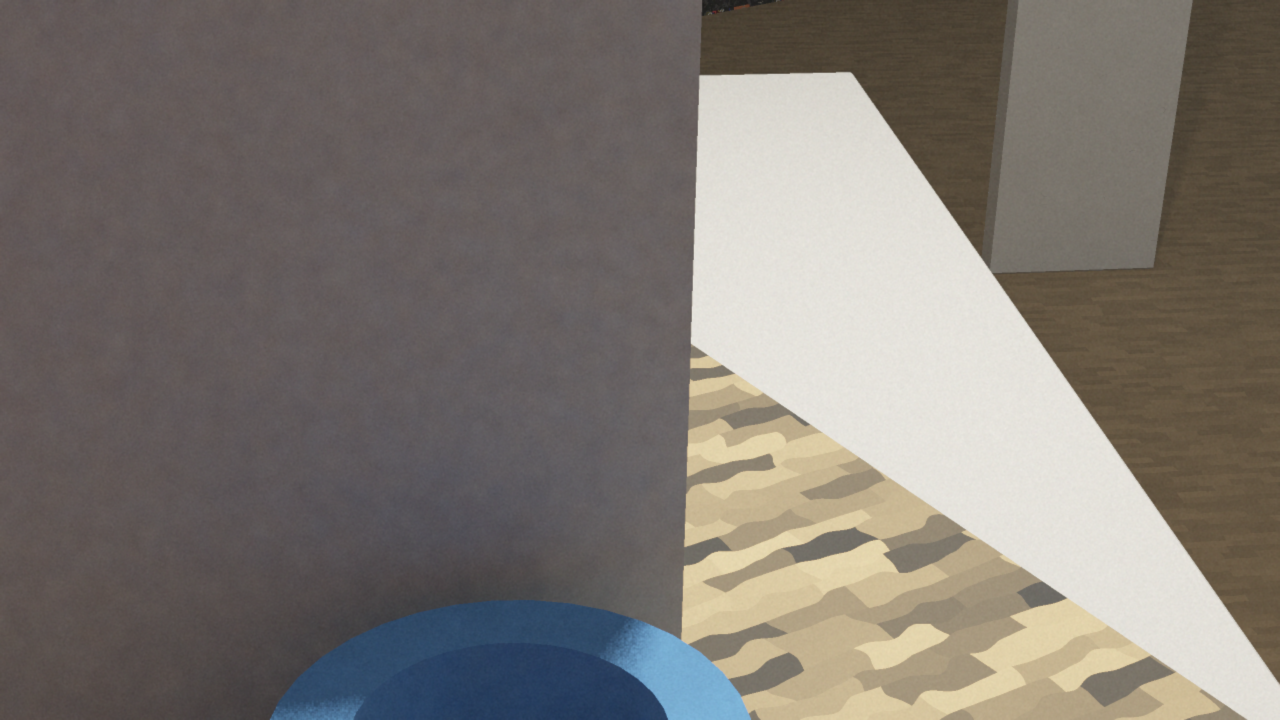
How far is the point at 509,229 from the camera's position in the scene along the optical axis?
477 millimetres

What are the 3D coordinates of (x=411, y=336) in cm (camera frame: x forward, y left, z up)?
(48.4, 5.7, 0.6)

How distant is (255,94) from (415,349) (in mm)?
77

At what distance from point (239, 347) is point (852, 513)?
243 mm

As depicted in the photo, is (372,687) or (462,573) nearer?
(372,687)

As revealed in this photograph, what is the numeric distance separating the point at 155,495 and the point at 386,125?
0.370 ft

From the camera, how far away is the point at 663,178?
0.479 meters

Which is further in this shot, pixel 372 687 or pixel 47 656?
pixel 47 656

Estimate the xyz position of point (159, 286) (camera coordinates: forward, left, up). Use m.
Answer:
(0.464, 0.115, 0.018)

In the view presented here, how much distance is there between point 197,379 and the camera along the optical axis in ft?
1.564

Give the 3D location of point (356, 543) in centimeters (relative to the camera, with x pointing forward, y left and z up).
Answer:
(50.7, 7.4, -4.8)

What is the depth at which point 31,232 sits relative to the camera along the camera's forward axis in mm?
452

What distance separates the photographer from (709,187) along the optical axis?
0.907 metres

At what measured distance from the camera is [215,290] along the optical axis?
467 mm

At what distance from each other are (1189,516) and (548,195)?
5.616 feet

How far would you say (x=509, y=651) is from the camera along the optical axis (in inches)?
19.31

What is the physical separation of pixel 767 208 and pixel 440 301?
1.380 feet

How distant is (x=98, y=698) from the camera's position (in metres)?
0.511

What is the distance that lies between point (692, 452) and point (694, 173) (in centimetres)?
21.3

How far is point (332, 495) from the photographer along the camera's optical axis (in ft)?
1.637
